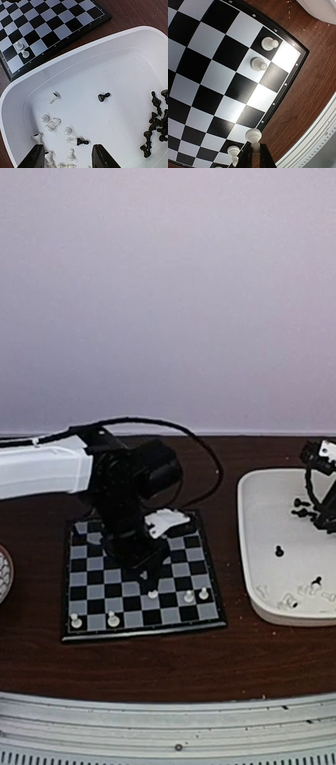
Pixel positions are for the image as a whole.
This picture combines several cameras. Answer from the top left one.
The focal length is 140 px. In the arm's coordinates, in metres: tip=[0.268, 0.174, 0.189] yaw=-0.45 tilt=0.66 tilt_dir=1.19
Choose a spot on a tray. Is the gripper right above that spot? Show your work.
Tray: pixel (72, 55)
Going straight down, the gripper lands at: (73, 127)
Gap right in the picture ≈ 0.002 m
Gap up in the picture ≈ 0.118 m
Picture right, in the arm's axes = (cos(yaw), sin(yaw)) = (cos(-0.45), sin(-0.45)) = (0.900, -0.435)
Picture up, in the arm's axes = (-sin(yaw), cos(yaw)) = (0.435, 0.900)
Move = gap right · picture right + gap up · picture up = 0.002 · (0.900, -0.435) + 0.118 · (0.435, 0.900) = (0.053, 0.105) m
Target = tip + move = (0.268, 0.174) + (0.053, 0.105) = (0.321, 0.279) m
Distance to move = √(0.053² + 0.105²) = 0.118 m
Lined up (within 0.02 m)? 0.118 ≥ 0.02, so no
